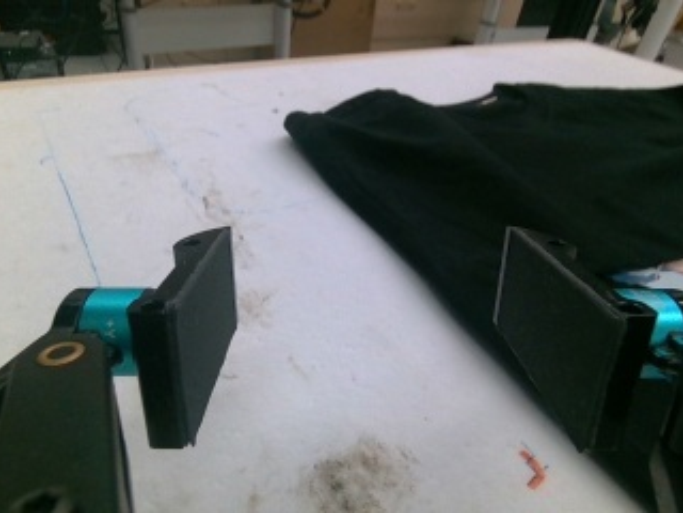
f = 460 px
Prompt: Need depth of pixel column 237, row 379 from the camera. A rough figure will do. Use a full sentence.
Response: Measured from the camera, pixel column 237, row 379 is 15cm away.

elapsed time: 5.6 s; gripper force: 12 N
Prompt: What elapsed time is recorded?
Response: 5.6 s

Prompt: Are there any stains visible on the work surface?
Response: Yes, there are.

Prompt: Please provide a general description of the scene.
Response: Two gripper fingers with dark, flat pads extend over a pale work surface that bears stains and faint drawn lines. A piece of dark fabric lies on the right side of the surface. Furniture legs and other items are visible in the background.

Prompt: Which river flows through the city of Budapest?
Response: The Danube flows through Budapest.

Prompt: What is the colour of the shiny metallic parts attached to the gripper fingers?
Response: The shiny metallic parts are turquoise blue.

Prompt: Tell me how far into the scene the shirt at column 568, row 161 sits, measured from the camera. A rough figure will do. Use a full sentence.
Response: The range from the camera to the shirt at column 568, row 161 is 29cm.

Prompt: I want to know how far pixel column 647, row 122 is from the camera. A rough figure will do. Use a full sentence.
Response: From the lens, pixel column 647, row 122 is about 38cm away.

